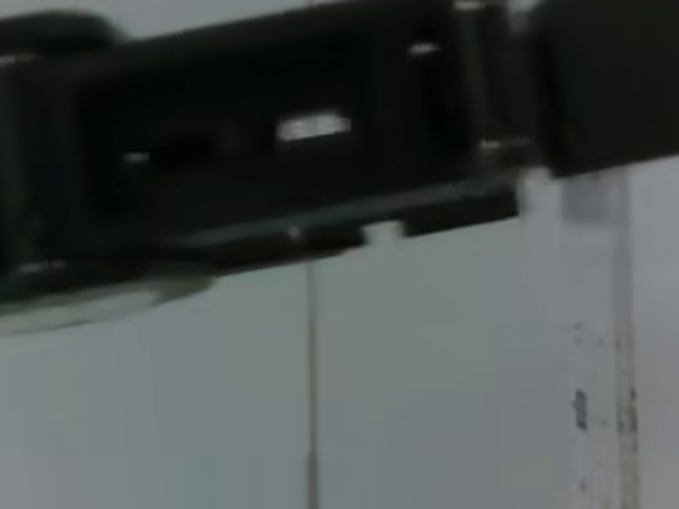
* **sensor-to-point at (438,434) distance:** 49.4 cm.
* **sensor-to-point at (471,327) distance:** 48.5 cm.
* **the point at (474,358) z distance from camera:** 48.3 cm.
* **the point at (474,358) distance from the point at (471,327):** 1.2 cm.
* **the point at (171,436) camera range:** 60.3 cm.
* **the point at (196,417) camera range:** 59.2 cm.
